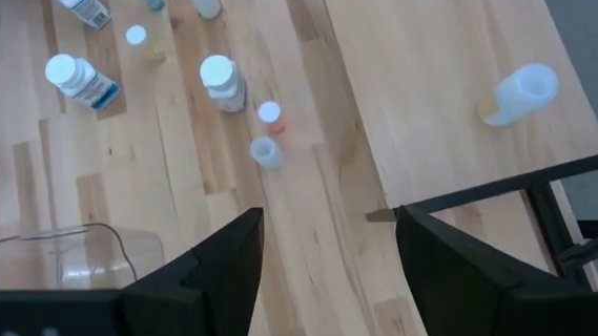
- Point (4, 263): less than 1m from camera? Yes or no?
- Yes.
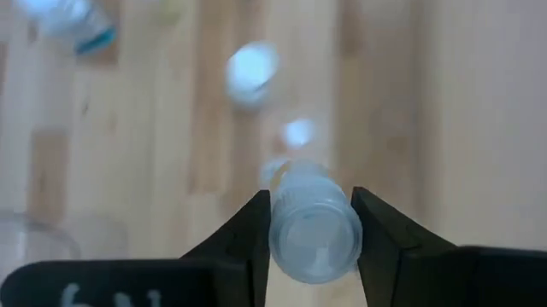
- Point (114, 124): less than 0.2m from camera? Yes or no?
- No.
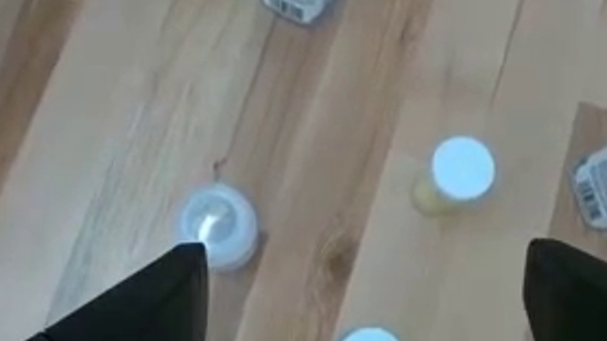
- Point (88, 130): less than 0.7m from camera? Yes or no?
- Yes.
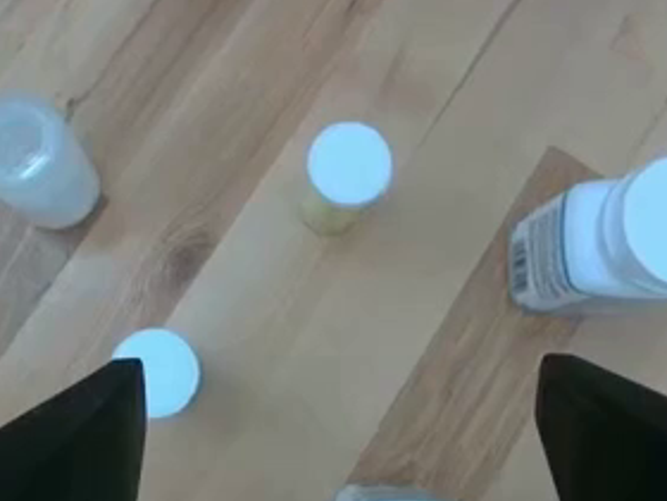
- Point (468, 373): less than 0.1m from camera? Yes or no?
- No.
